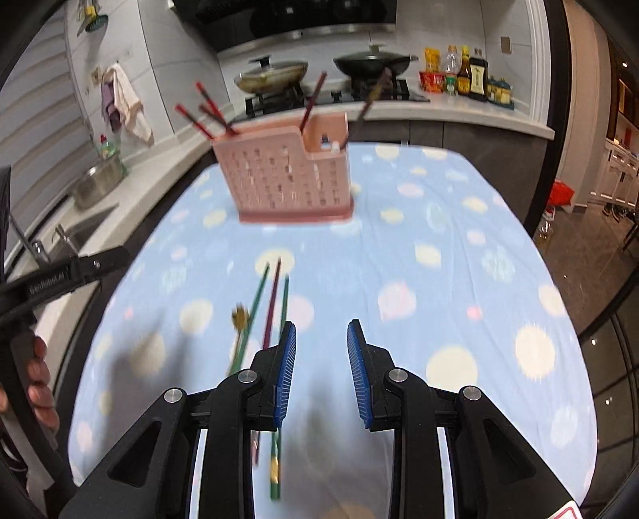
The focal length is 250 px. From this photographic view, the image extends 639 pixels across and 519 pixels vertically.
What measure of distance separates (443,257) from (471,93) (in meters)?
1.053

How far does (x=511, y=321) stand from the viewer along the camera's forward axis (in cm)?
20.7

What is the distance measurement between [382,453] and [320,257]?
231 millimetres

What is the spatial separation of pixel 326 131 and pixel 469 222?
24.7 centimetres

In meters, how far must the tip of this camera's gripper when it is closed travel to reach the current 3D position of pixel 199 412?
0.077

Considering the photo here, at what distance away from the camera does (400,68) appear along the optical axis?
67.4 cm

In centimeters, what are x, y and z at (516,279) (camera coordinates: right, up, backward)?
(24.5, -1.4, -23.8)

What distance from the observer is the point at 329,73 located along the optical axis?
974mm

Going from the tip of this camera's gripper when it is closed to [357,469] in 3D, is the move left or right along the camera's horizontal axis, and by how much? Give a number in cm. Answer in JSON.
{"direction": "right", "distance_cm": 2.8}

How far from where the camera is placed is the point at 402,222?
13.11 inches

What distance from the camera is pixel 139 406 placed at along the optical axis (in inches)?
7.61

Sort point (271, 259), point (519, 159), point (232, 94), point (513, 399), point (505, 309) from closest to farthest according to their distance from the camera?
point (513, 399), point (505, 309), point (271, 259), point (519, 159), point (232, 94)

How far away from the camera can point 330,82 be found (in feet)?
3.313

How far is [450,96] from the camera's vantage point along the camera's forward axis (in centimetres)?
80.3

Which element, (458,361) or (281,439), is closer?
(281,439)

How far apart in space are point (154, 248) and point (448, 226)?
0.493 metres

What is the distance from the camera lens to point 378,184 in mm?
411

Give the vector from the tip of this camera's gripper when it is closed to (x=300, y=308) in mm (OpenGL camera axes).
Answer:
(-23, -6, -134)

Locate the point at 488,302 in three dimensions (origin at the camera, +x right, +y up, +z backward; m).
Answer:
(0.186, -0.037, -0.228)

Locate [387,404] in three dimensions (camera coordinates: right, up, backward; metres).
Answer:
(0.021, -0.043, -0.068)

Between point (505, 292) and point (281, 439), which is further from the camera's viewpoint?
point (505, 292)

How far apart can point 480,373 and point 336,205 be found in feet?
0.903

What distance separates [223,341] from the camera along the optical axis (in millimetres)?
246

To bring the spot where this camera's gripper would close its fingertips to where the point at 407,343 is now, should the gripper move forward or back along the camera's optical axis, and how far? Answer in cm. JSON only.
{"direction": "forward", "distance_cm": 8.8}

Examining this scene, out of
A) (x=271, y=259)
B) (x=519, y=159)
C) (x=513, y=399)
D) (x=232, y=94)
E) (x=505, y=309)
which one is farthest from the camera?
(x=232, y=94)

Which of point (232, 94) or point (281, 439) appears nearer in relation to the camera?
point (281, 439)

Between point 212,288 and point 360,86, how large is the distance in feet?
3.225
